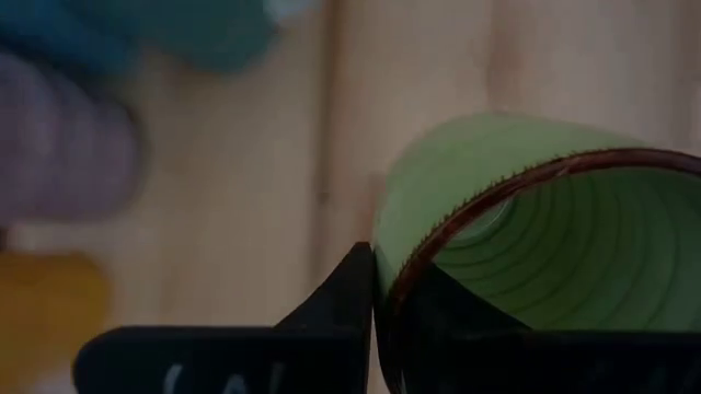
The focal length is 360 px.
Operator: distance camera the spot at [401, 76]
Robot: 264 millimeters
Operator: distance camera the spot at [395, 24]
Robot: 265 millimeters
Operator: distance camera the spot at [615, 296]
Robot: 106 millimeters
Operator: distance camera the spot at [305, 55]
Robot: 223 millimeters
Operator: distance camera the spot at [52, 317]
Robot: 199 millimeters
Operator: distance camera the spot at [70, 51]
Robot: 205 millimeters
